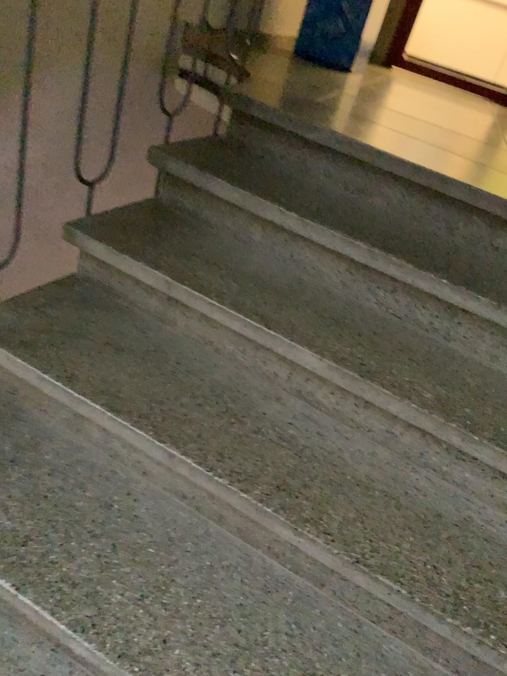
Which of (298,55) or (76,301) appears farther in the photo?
(298,55)

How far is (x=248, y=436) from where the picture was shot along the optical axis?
1.19 metres

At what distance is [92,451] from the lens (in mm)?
1242

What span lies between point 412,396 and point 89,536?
0.70 metres

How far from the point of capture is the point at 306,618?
1.05 metres

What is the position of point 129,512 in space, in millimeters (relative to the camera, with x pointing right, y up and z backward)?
(-251, -369, -1144)

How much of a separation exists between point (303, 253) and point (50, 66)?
3.21 ft

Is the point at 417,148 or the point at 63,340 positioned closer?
the point at 63,340

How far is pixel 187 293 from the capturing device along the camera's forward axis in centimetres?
131

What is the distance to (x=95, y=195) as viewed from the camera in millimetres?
2322

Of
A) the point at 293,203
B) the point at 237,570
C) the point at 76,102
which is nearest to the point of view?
the point at 237,570

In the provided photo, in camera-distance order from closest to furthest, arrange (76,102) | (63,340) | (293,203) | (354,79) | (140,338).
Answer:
(63,340), (140,338), (293,203), (76,102), (354,79)

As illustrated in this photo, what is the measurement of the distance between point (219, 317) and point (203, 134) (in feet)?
3.93

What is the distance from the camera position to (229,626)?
1.00 metres

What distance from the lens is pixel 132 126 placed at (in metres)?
2.29

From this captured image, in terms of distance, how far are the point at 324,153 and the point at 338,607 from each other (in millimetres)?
1250

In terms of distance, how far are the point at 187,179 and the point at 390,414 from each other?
2.80ft

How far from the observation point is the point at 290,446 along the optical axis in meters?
1.19

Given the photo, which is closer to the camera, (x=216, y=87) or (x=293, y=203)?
(x=293, y=203)

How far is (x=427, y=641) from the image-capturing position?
1038mm

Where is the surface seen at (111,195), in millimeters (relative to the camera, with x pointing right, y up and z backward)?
(-594, 567, -2359)

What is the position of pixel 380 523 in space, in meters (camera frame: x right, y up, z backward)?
(0.25, -0.37, -1.08)

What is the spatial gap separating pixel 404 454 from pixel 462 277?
49 cm
